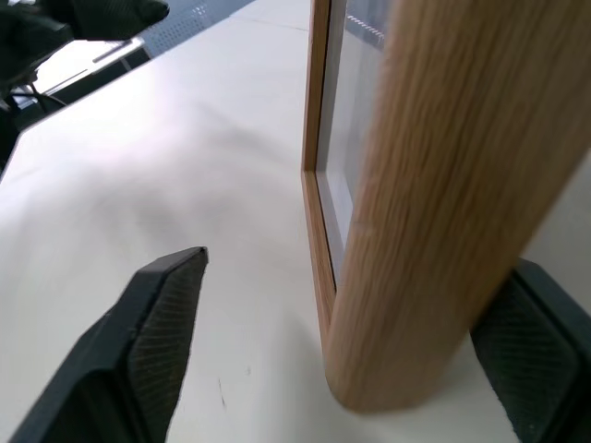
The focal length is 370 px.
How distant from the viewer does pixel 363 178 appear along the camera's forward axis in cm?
6.4

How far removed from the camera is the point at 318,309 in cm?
13.1

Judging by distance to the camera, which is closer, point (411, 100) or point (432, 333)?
point (411, 100)

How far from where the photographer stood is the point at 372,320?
0.078 metres

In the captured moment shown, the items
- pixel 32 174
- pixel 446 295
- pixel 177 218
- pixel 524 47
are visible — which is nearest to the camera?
pixel 524 47

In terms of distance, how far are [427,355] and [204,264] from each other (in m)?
0.059

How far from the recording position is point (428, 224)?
6.4 centimetres

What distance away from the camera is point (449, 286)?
7.1 centimetres

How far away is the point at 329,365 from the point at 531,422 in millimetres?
50

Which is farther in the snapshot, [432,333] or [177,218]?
[177,218]

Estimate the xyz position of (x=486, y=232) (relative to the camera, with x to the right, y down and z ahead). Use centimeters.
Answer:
(3.3, 0.2, 6.1)

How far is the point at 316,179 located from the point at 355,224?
0.388 feet

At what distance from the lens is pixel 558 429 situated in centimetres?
6.3

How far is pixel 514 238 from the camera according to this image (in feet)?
0.207

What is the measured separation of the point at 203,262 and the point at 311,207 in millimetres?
82

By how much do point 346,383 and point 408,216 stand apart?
0.059 m

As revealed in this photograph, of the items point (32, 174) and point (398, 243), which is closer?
point (398, 243)

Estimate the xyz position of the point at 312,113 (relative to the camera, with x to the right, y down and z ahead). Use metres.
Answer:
(0.011, -0.053, 0.178)

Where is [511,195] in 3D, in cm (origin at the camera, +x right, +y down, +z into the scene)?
(3.6, -0.4, 5.8)

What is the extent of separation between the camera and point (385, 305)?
0.074 m

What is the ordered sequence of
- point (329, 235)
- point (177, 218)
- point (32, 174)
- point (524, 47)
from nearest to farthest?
point (524, 47)
point (329, 235)
point (177, 218)
point (32, 174)

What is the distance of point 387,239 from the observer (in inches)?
2.62
